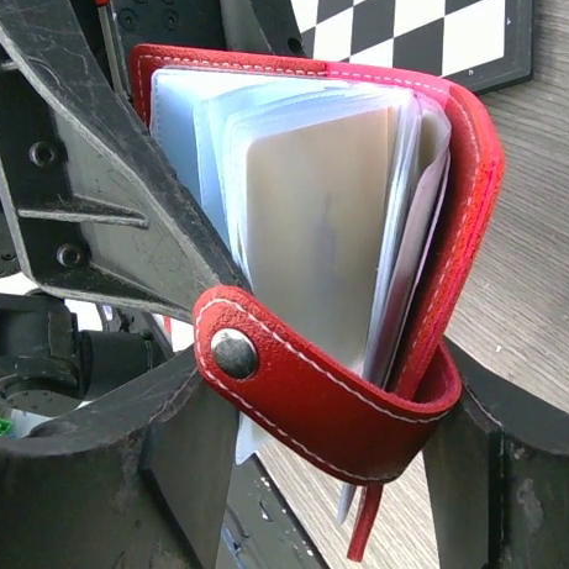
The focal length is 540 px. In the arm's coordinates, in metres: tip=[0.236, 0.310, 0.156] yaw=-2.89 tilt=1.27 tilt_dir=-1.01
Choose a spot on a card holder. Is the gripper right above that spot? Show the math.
Card holder: pixel (357, 426)
Spot straight below the gripper: (546, 368)
Offset right in the image ≈ 0.039 m, after correcting for the viewing angle (in raw pixels, the point is left of the landing spot)
Offset up in the image ≈ -0.024 m
Image right, in the arm's axes = (cos(yaw), sin(yaw)) = (cos(-2.89), sin(-2.89)) = (-0.969, -0.249)
Image up, in the arm's axes = (-sin(yaw), cos(yaw)) = (0.249, -0.969)
Move = offset right × image right + offset up × image up = 0.039 × (-0.969, -0.249) + (-0.024) × (0.249, -0.969) = (-0.044, 0.014) m
Target = tip + move = (0.236, 0.310) + (-0.044, 0.014) = (0.192, 0.324) m
Length of the move = √((-0.044)² + 0.014²) = 0.046 m
Lined up (within 0.02 m)? 0.046 ≥ 0.02, so no
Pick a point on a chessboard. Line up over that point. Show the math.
Chessboard: pixel (443, 26)
Spot straight below the gripper: (546, 368)
Offset right in the image ≈ -0.026 m
Offset up in the image ≈ 0.186 m
Image right, in the arm's axes = (cos(yaw), sin(yaw)) = (cos(-2.89), sin(-2.89)) = (-0.969, -0.249)
Image up, in the arm's axes = (-sin(yaw), cos(yaw)) = (0.249, -0.969)
Move = offset right × image right + offset up × image up = -0.026 × (-0.969, -0.249) + 0.186 × (0.249, -0.969) = (0.072, -0.174) m
Target = tip + move = (0.236, 0.310) + (0.072, -0.174) = (0.308, 0.136) m
Length of the move = √(0.072² + (-0.174)²) = 0.188 m
Already lined up (within 0.02 m)? 0.188 ≥ 0.02, so no
